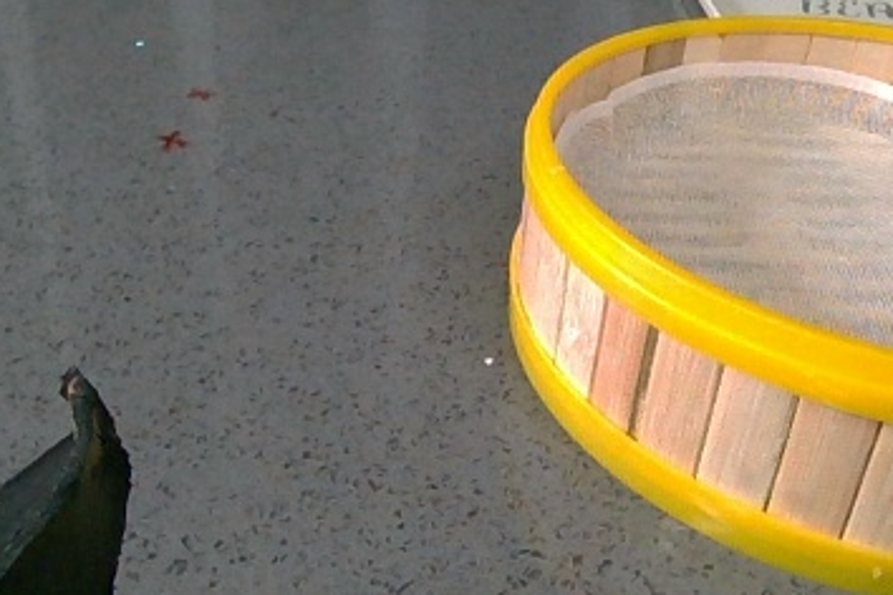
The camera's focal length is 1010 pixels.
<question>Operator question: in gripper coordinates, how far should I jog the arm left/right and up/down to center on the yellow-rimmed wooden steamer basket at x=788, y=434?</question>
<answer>67mm right, 80mm down.</answer>
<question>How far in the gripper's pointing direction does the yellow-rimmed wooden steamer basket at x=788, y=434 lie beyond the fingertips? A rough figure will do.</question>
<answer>95mm.</answer>
